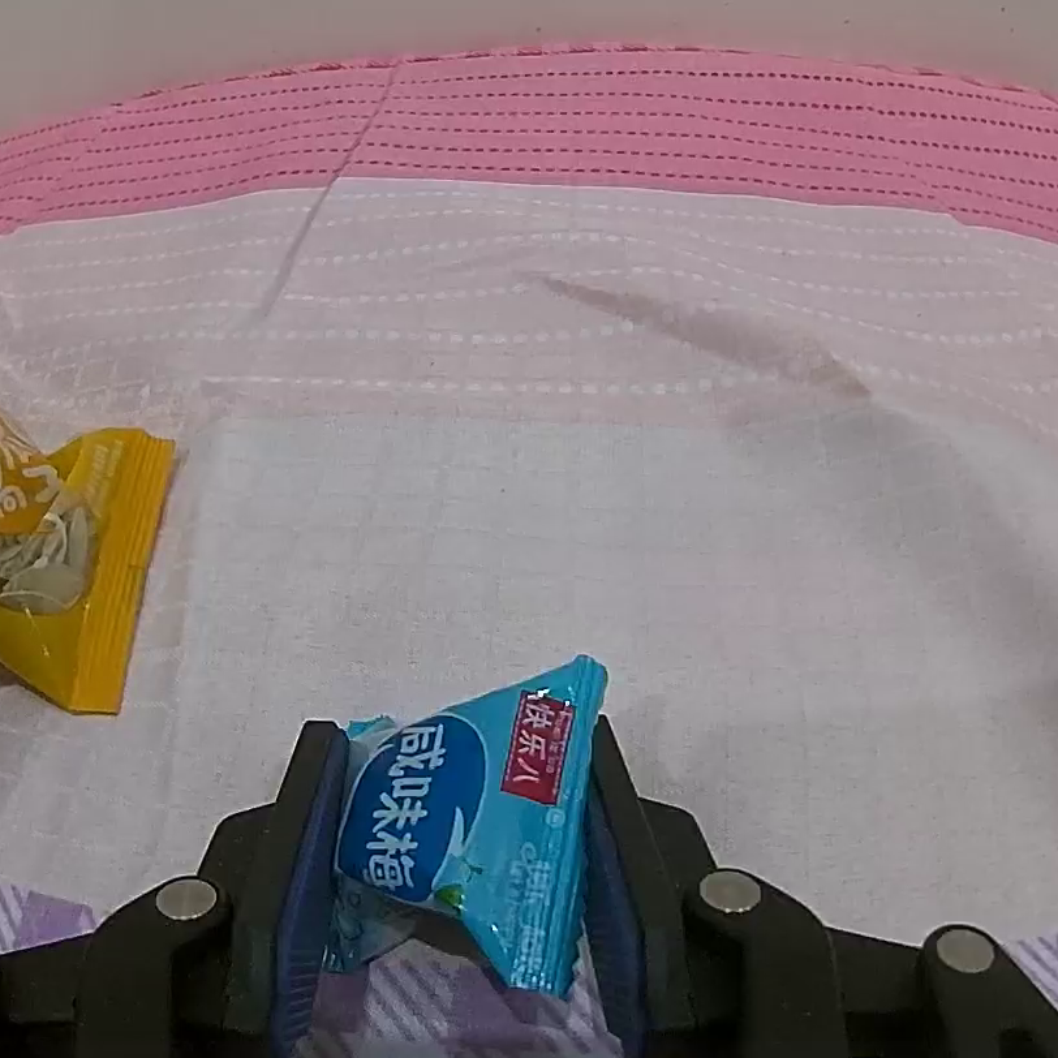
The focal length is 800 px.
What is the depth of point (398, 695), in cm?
15.2
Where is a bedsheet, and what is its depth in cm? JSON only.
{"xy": [996, 551], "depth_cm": 15.9}
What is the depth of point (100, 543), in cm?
17.7
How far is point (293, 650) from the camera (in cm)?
16.1
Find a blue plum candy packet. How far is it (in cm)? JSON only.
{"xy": [468, 804], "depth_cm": 9.5}
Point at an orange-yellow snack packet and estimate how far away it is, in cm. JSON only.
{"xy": [34, 545], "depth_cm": 16.7}
